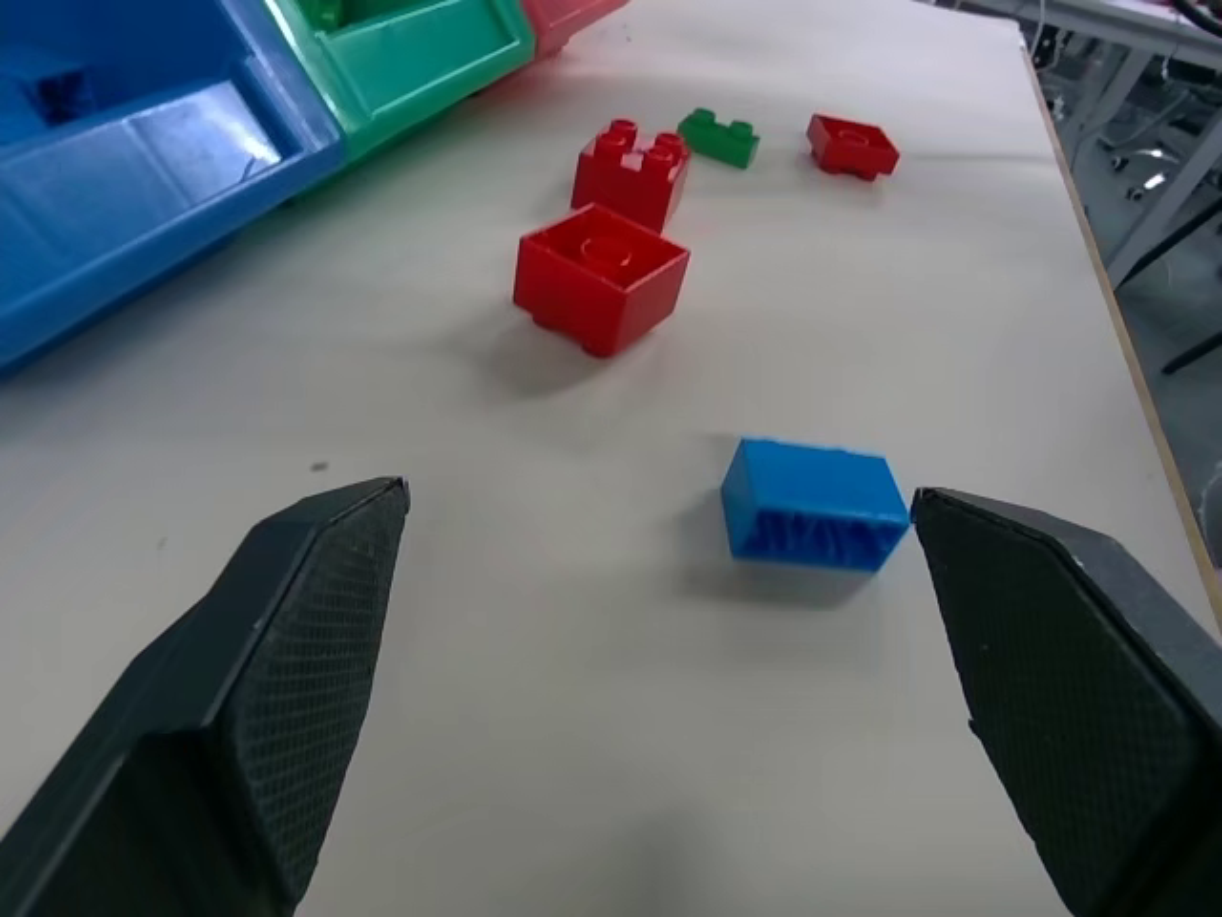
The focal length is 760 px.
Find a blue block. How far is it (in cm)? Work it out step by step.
Position in the image: (816, 505)
Endpoints: (808, 566), (821, 447)
Apparent span = √((821 - 808)² + (566 - 447)²) = 120 px
Physical span ≈ 2.5 cm
Distance from the camera = focal length · physical span / apparent span = 760 · 2.5 / 120 = 15.8 cm
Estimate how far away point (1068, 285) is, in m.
0.280
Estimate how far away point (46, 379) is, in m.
0.156
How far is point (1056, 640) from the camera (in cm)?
7.1
